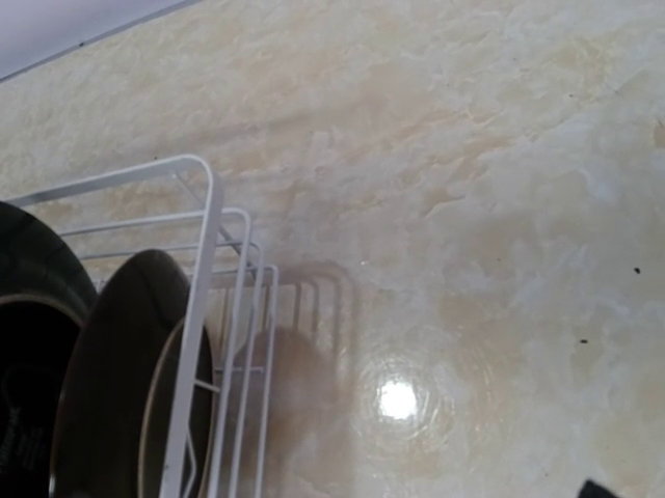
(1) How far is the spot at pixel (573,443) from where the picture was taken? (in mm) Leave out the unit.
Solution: 233
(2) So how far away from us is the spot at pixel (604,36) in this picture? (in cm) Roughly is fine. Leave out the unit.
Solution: 31
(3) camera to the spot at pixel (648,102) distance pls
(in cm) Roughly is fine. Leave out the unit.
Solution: 28
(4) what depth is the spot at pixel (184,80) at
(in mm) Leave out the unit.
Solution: 447
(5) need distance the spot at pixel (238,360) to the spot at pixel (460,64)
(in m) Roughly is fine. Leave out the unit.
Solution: 0.24
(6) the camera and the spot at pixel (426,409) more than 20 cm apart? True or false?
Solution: true
